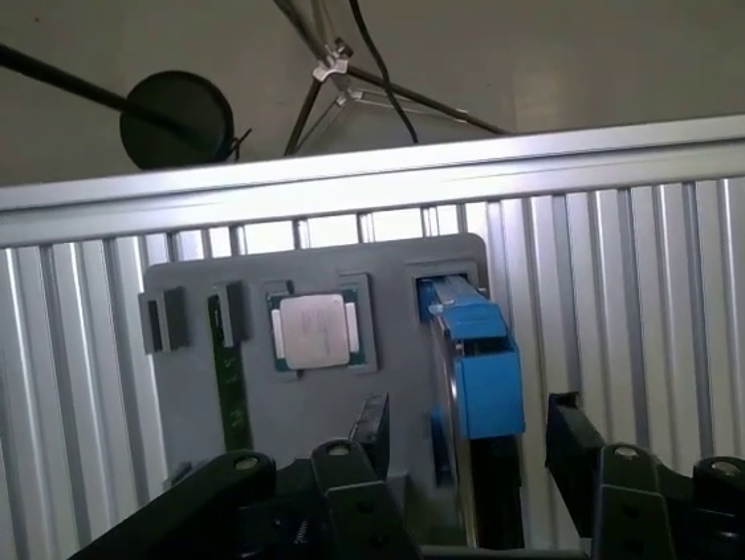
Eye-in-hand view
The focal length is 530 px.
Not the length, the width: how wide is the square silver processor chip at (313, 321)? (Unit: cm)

4.2

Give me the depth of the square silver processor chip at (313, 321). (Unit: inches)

11.9

